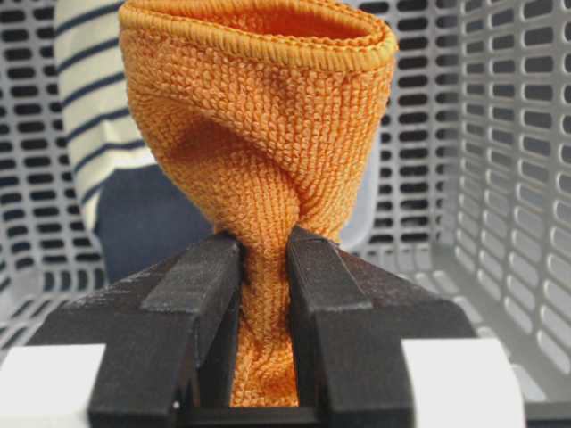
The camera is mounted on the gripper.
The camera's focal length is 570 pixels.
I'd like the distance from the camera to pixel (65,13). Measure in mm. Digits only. 322
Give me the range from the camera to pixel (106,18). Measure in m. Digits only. 0.316
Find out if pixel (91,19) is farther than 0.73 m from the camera no
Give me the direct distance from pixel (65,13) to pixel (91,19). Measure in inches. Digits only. 0.7
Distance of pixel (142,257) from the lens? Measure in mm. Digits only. 365
